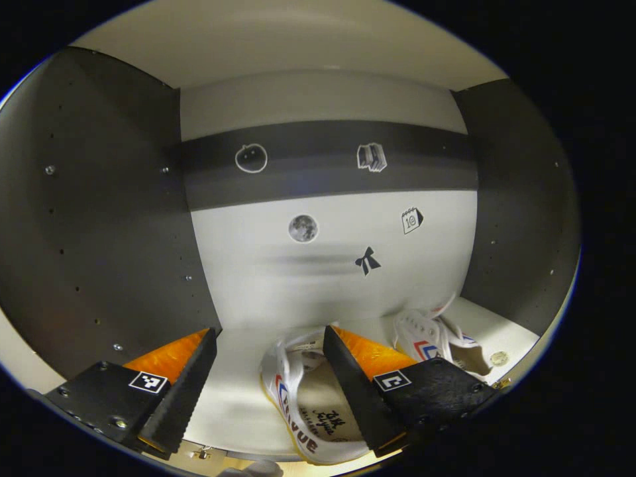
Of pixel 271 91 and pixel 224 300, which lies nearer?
pixel 271 91

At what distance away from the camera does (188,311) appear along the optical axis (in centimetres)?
21.3

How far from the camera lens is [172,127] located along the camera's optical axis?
19.2 centimetres

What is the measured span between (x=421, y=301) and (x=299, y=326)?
9.22 inches

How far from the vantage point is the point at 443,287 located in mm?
352

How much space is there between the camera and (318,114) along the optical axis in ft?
0.78

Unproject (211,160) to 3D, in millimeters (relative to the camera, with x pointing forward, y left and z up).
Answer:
(235, 136, 119)

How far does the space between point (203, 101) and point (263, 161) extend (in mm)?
144

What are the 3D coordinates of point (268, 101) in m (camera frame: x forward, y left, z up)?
(0.222, 0.054, 0.210)

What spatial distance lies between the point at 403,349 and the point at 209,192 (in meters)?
0.34

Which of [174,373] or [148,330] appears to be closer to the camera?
[174,373]

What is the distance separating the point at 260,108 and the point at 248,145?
63 millimetres

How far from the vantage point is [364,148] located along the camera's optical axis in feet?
0.85

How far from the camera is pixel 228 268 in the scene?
0.28 m

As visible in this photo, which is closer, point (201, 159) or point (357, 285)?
point (201, 159)

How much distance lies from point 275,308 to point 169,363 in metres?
0.25

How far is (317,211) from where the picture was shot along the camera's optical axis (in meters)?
0.28

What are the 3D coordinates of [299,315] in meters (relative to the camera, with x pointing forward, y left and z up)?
(0.325, 0.026, -0.143)

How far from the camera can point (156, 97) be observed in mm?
139

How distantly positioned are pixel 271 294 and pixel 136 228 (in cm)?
22.1

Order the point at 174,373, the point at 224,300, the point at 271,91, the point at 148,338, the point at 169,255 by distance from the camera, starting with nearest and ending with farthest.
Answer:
the point at 174,373 < the point at 148,338 < the point at 169,255 < the point at 271,91 < the point at 224,300

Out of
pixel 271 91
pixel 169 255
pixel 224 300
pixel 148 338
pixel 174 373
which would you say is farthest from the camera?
pixel 224 300

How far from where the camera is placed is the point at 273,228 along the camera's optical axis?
27.5cm
